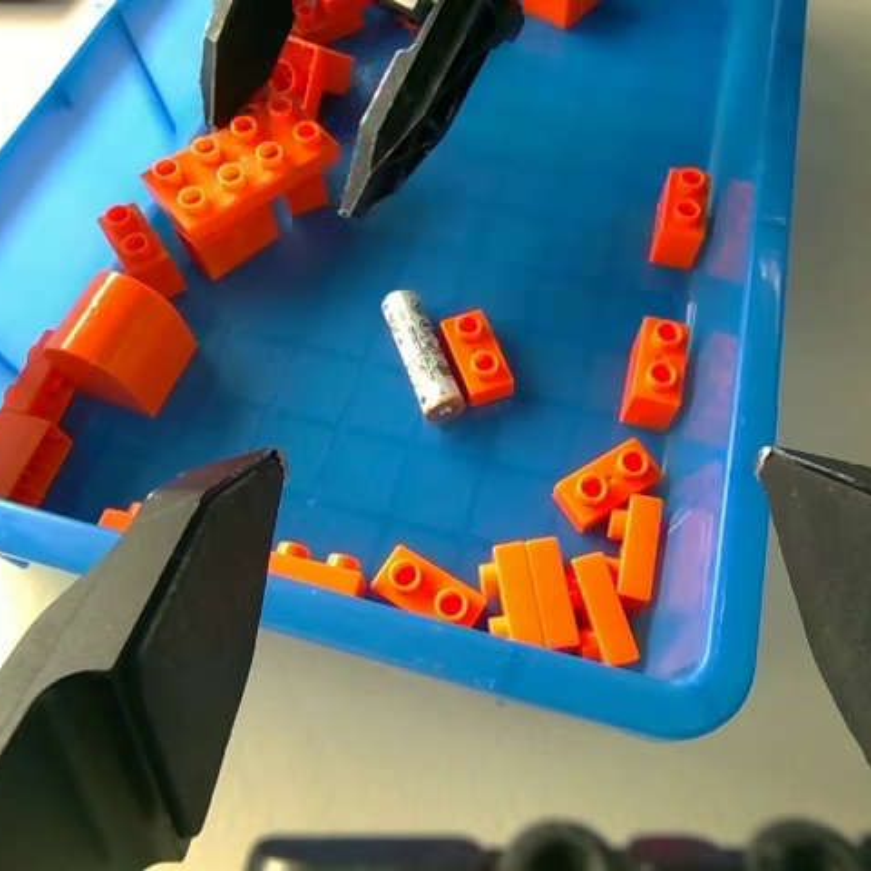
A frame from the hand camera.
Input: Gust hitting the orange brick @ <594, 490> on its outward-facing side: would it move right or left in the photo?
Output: left
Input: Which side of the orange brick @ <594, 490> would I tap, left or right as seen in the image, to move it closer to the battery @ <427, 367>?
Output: right
